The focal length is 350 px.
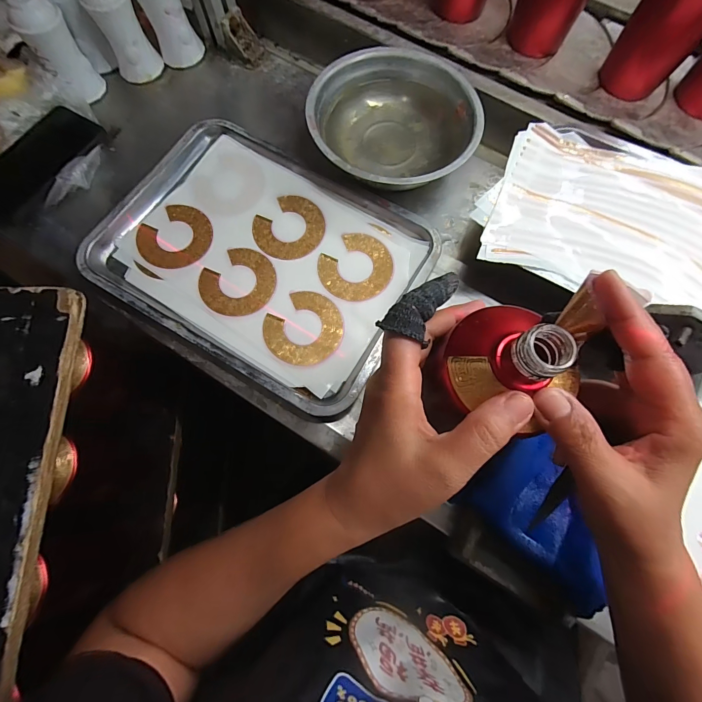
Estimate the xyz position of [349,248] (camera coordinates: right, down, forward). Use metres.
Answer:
(-0.001, -0.119, 0.409)

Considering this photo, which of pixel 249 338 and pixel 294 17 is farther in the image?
pixel 294 17

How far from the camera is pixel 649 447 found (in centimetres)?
17.5

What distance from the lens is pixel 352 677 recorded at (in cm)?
20.5

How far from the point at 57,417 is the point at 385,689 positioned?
30.4cm

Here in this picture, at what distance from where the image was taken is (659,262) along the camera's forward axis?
0.365m

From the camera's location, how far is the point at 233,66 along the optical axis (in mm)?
497

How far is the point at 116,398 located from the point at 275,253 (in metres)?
0.254

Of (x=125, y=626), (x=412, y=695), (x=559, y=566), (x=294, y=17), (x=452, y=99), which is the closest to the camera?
(x=412, y=695)

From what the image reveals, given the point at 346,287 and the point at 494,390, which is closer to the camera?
the point at 494,390

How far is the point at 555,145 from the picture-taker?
39.4 centimetres

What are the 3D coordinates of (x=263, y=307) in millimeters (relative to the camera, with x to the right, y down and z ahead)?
(-97, -48, 387)

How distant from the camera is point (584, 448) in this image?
0.174 metres

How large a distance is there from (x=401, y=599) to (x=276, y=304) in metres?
0.306

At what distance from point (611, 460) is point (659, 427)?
31 millimetres

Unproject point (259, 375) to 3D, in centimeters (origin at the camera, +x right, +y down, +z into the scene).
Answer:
(-9.0, 2.4, 34.8)

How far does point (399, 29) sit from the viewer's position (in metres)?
0.475

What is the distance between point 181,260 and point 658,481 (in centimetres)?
44.5

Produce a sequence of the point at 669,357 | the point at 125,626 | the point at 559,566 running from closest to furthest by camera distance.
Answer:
1. the point at 669,357
2. the point at 125,626
3. the point at 559,566

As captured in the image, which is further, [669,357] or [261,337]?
[261,337]

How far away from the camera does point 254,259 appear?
0.403 m

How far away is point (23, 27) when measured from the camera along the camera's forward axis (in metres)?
0.402

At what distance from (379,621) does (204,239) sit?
0.413 m
